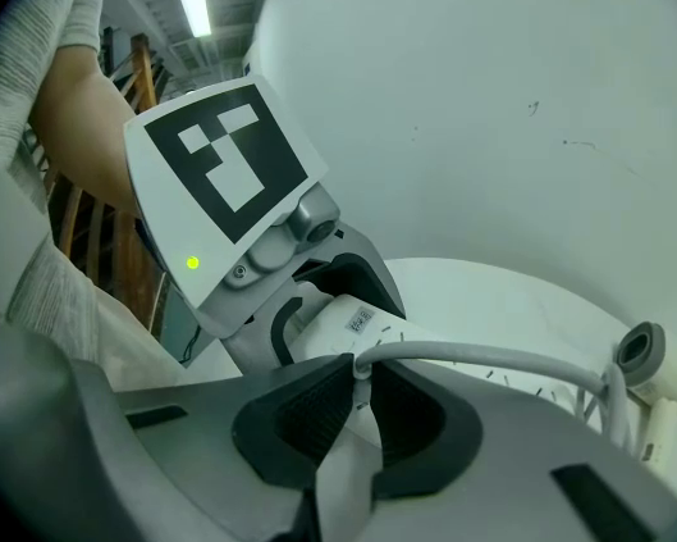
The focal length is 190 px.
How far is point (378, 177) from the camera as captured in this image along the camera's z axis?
510mm

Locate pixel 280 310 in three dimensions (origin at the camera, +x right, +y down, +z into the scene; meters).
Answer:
(-0.037, 0.025, 0.123)

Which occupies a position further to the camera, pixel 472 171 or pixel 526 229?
pixel 472 171

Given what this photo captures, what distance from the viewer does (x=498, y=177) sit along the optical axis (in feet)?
0.75

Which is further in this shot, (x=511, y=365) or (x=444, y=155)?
(x=444, y=155)

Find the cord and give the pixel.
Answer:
(494, 364)

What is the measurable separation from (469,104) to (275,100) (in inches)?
13.11

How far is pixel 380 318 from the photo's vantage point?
0.519 ft

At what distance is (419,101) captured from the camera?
0.936 ft

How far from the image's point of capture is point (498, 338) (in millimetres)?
151

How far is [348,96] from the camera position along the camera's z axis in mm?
460

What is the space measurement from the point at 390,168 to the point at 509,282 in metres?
0.40

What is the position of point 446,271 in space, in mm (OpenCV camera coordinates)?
(137, 2, 224)

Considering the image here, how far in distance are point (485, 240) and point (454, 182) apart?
128mm

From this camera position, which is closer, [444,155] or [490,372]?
[490,372]

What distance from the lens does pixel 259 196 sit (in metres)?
0.09

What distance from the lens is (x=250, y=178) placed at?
85 mm

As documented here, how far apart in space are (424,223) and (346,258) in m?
0.36
